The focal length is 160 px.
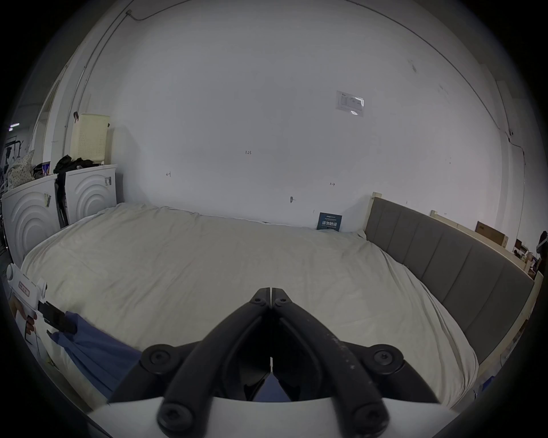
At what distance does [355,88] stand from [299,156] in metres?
0.737

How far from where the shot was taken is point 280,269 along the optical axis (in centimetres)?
58.0

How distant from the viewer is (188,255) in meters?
0.564

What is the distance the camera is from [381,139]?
95.5cm

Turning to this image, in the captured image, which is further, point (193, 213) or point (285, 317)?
point (193, 213)

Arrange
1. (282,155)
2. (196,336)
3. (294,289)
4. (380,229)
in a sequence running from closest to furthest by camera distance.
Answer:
1. (196,336)
2. (294,289)
3. (380,229)
4. (282,155)

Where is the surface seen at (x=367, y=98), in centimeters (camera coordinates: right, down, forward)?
(70.9, -91.9, 86.5)

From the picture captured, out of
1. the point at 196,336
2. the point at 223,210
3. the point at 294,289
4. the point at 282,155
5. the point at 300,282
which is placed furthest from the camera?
the point at 223,210

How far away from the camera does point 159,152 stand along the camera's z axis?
1.022m

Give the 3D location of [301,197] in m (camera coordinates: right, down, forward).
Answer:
(0.190, -0.151, 1.109)

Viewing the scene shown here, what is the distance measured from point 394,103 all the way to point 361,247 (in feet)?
3.967

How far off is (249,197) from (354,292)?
0.878 m

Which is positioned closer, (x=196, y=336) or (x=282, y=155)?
(x=196, y=336)

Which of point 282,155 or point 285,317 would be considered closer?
point 285,317

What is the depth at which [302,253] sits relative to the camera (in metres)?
0.723

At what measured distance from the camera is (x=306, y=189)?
109.2 centimetres

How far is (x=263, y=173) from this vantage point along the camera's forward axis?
106.7 cm

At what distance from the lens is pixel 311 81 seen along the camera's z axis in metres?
0.859

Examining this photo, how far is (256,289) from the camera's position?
46.7 centimetres

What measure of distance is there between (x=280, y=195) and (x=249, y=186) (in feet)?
0.741

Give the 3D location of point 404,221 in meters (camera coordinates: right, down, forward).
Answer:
(0.668, 0.010, 0.661)

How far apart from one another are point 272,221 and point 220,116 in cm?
85.9

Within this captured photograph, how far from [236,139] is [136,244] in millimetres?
876
